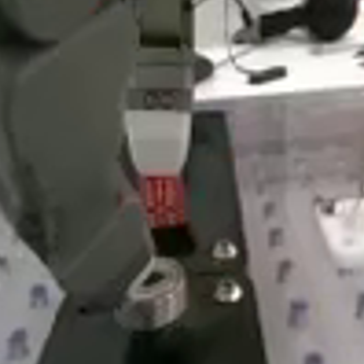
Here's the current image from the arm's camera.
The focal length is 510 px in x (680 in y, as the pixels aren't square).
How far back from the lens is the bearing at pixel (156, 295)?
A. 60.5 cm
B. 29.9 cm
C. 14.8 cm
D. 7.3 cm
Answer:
C.
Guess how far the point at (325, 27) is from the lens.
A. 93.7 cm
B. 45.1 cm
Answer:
A.
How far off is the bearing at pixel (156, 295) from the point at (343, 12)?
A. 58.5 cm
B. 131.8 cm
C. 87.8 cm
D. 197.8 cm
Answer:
C.
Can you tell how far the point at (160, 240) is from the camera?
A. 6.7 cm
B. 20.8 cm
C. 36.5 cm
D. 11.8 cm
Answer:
B.
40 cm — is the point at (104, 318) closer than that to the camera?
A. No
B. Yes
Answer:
B.
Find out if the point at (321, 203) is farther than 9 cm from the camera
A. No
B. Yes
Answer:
B.
